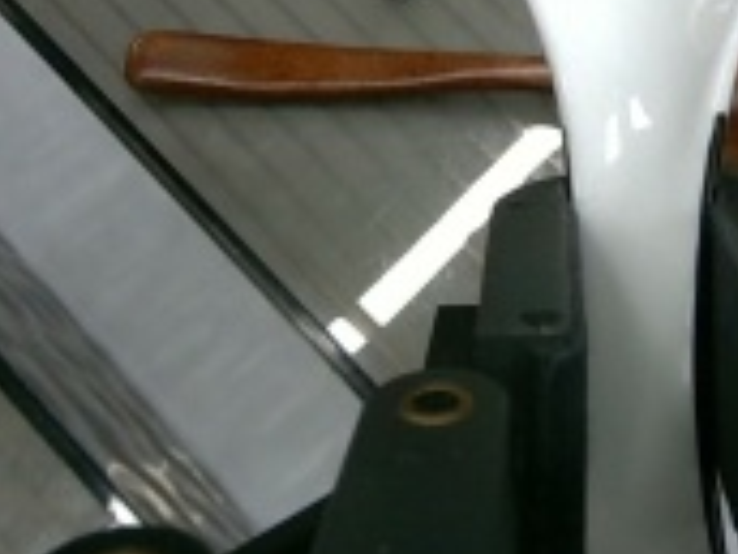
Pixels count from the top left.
* **the spot at column 87, row 431 z distance from camera:** 16cm.
* **camera range to the spot at column 341, row 139:** 23cm.
* **camera range to the wooden spoon @ column 508, row 75:** 23cm.
